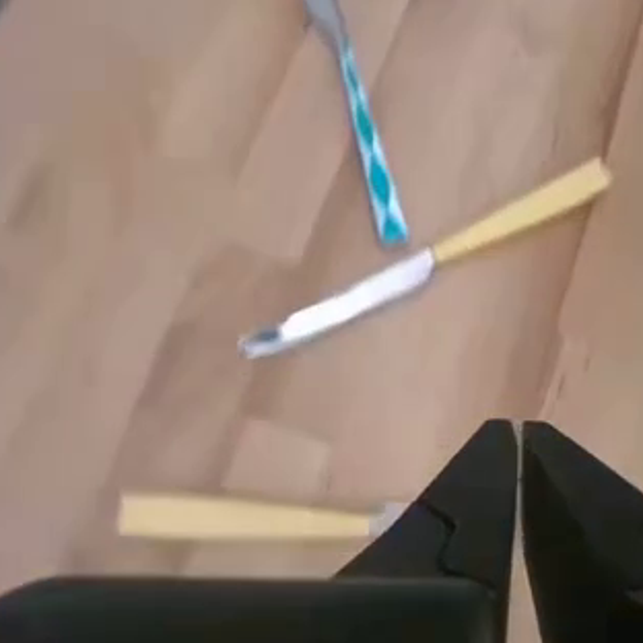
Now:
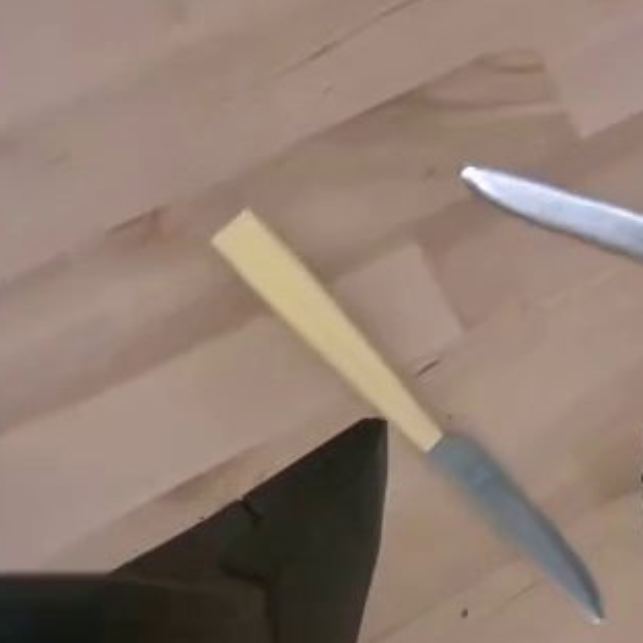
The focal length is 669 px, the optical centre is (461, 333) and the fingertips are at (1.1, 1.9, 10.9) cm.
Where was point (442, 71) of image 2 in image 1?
[175, 306]
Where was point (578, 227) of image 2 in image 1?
[347, 315]
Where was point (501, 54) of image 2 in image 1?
[204, 263]
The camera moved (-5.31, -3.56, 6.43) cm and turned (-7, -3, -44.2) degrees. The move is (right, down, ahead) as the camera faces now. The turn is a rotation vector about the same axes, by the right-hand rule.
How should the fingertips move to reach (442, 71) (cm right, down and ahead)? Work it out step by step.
In image 1: (175, 306)
Lens distortion: small
With the camera's turn undone = (175, 306) rotated by (7, 3, 44.2) degrees = (335, 50)
Shift in x = 335 − 442 = -107 px
Pixels from centre = 335 − 461 = -126 px
Depth = (focal length × move right − pixels from centre × move ahead) ÷ shift = (669 × (-5.31) − (-126) × 6.43) ÷ (-107) = (-3552.39 − (-810.18)) ÷ (-107) = -2742.21 ÷ (-107) = 25.6 cm
Right of the camera = (x − centre x) × depth ÷ focal length = (442 − 461) × 25.6 ÷ 669 = -0.7 cm
Down from the camera = (y − centre y) × depth ÷ focal length = (71 − 333) × 25.6 ÷ 669 = -10.0 cm
From the fingertips = (right, down, depth) − fingertips = (-0.7, -10.0, 25.6) − (1.1, 1.9, 10.9) = (-1.8, -11.9, 14.7) cm
Between the fingers? no
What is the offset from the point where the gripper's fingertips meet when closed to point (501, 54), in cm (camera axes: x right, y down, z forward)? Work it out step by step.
In image 1: (204, 263)
Lens distortion: small
With the camera's turn undone = (204, 263) rotated by (7, 3, 44.2) degrees = (385, 37)
Shift in x = 385 − 501 = -116 px
Pixels from centre = 385 − 461 = -76 px
Depth = (focal length × move right − pixels from centre × move ahead) ÷ shift = (669 × (-5.31) − (-76) × 6.43) ÷ (-116) = (-3552.39 − (-488.68)) ÷ (-116) = -3063.71 ÷ (-116) = 26.4 cm
Right of the camera = (x − centre x) × depth ÷ focal length = (501 − 461) × 26.4 ÷ 669 = 1.6 cm
Down from the camera = (y − centre y) × depth ÷ focal length = (54 − 333) × 26.4 ÷ 669 = -11.0 cm
From the fingertips = (right, down, depth) − fingertips = (1.6, -11.0, 26.4) − (1.1, 1.9, 10.9) = (0.5, -12.9, 15.5) cm
Between the fingers? no
